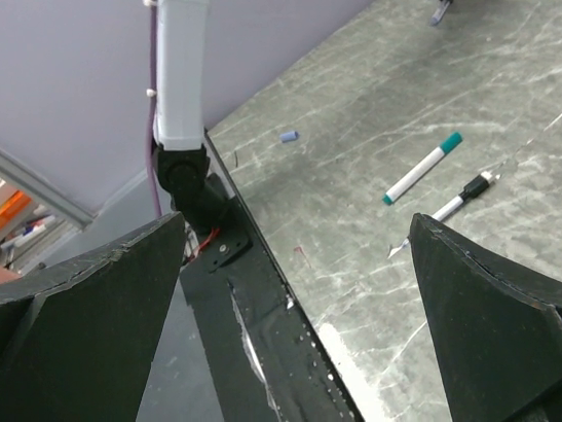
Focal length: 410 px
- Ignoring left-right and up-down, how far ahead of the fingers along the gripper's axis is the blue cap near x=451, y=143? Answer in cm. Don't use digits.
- Twenty-six centimetres.
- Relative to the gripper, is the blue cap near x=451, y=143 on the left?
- No.
